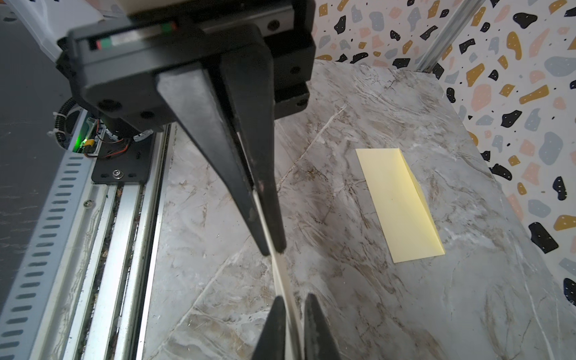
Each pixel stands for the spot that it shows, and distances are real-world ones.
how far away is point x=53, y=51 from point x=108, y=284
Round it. Measured in 3D, the distance from point x=108, y=284 to point x=53, y=51 is 10 inches.
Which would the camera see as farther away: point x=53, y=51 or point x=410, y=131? Depth comparison of point x=53, y=51 and point x=410, y=131: the farther is point x=410, y=131.
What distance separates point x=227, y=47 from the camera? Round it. The camera is separated from point x=227, y=47 by 3 inches.
